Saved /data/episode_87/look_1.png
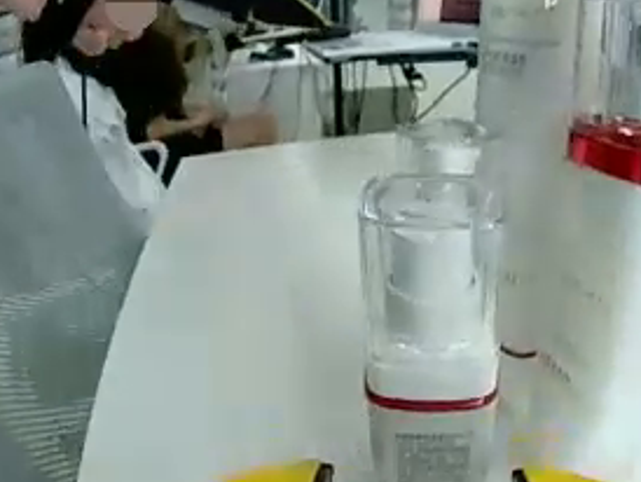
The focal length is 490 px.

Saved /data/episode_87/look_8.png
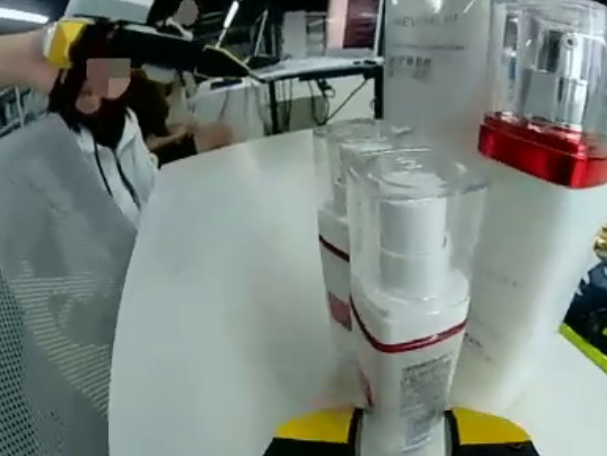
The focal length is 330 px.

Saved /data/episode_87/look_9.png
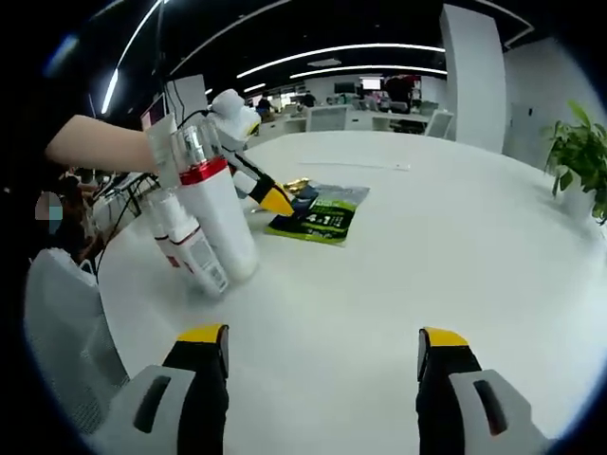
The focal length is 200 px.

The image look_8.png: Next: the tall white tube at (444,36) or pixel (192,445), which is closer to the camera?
The tall white tube at (444,36).
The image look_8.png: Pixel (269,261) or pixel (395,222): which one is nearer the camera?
Pixel (395,222).
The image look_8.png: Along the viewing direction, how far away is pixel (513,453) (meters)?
0.060 m.
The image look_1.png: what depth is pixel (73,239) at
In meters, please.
0.342 m.
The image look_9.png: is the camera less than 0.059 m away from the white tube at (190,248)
No.
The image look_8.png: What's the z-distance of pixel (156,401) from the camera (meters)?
0.158 m.
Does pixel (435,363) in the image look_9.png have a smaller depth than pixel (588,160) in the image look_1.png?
Yes.
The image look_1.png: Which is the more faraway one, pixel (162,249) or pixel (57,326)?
Pixel (162,249).
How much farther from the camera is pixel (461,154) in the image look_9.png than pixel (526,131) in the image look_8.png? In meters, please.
0.463 m.
